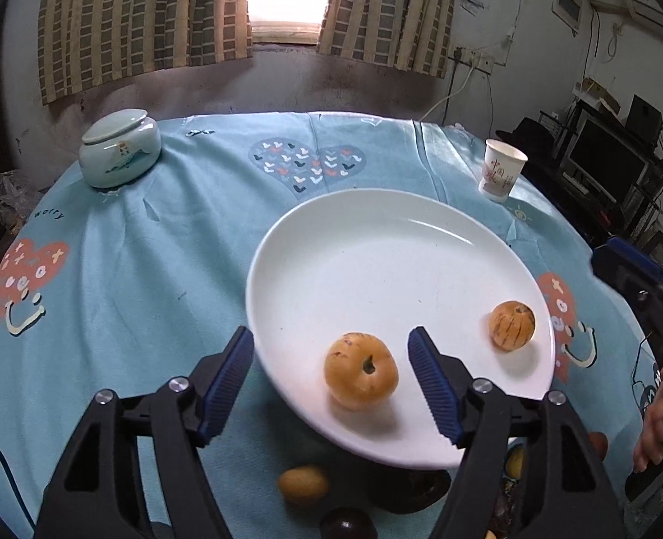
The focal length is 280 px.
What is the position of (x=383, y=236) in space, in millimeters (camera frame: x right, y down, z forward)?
(51, -33, 268)

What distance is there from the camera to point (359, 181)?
0.350 m

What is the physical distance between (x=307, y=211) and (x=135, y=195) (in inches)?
9.19

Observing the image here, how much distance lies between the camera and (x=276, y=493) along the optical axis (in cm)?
12.1

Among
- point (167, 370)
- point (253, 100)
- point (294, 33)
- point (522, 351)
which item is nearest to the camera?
point (167, 370)

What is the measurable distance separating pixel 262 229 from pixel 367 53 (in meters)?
0.768

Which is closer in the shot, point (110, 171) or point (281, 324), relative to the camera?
point (281, 324)

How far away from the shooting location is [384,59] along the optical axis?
66.5cm

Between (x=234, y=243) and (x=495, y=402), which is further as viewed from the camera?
(x=234, y=243)

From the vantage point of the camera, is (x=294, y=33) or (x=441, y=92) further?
(x=441, y=92)

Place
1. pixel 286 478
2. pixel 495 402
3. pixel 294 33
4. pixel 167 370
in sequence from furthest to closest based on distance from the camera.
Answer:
pixel 294 33
pixel 167 370
pixel 286 478
pixel 495 402

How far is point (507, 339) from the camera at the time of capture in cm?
17.8

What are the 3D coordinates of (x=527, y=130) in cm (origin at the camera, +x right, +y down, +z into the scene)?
(84.8, -58.7, 85.7)

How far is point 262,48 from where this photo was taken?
0.687 metres

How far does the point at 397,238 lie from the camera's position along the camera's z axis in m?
0.270

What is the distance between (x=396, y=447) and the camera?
12.8 cm

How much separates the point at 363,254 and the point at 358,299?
2.03 inches

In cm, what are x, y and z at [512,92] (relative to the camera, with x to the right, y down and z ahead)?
(85.8, -82.0, 89.7)

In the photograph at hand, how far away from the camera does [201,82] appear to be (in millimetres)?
727

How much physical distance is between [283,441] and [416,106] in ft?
3.822

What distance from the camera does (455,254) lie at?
10.43 inches

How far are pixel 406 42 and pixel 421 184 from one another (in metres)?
0.628

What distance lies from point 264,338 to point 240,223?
0.147 m
